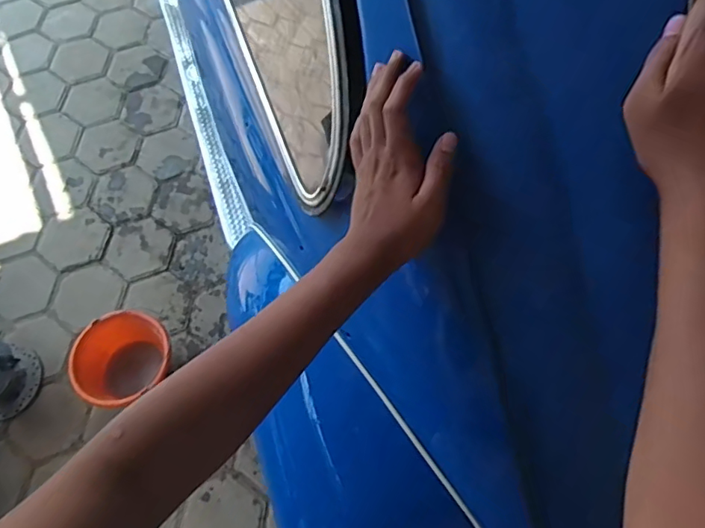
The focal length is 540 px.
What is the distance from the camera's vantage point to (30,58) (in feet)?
5.996

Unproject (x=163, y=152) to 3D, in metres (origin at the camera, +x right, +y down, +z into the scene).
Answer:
(-0.624, -0.367, 1.728)

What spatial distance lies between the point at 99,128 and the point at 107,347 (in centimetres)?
80.6

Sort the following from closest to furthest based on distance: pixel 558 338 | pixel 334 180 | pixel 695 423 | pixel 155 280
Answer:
pixel 695 423 → pixel 558 338 → pixel 334 180 → pixel 155 280

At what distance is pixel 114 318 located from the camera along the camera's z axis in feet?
4.525

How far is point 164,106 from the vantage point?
5.878 feet

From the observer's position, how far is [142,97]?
1.804 meters

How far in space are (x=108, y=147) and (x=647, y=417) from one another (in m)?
1.761

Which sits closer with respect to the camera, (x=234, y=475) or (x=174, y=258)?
(x=234, y=475)

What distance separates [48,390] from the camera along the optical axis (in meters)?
1.451

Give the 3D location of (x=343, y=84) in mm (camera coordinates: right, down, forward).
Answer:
(-9, -166, 498)

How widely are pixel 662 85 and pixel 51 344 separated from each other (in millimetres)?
1571

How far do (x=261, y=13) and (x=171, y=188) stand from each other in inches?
39.70

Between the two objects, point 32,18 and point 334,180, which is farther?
point 32,18

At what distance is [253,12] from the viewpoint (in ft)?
7.321

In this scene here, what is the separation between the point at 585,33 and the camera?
411 millimetres

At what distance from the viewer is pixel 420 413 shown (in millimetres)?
667

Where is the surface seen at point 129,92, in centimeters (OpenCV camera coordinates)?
(-77.6, -59.9, 181.9)

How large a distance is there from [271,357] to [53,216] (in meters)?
1.533

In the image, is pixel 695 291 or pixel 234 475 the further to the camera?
pixel 234 475

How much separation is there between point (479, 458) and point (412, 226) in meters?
0.358

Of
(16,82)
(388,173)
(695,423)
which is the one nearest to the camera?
(695,423)

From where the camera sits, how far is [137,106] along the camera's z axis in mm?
1793
